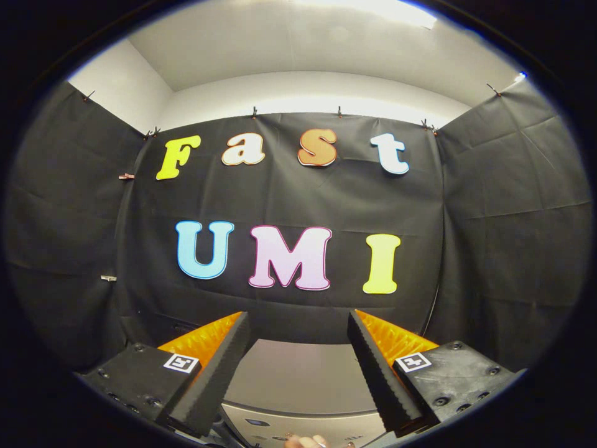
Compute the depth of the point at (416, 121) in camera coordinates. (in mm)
approximately 1196 mm
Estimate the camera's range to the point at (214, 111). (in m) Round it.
approximately 1.46 m
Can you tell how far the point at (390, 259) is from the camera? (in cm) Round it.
approximately 82 cm
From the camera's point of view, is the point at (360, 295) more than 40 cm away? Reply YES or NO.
YES
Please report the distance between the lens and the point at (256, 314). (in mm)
approximately 808 mm
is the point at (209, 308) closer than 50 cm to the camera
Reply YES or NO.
NO
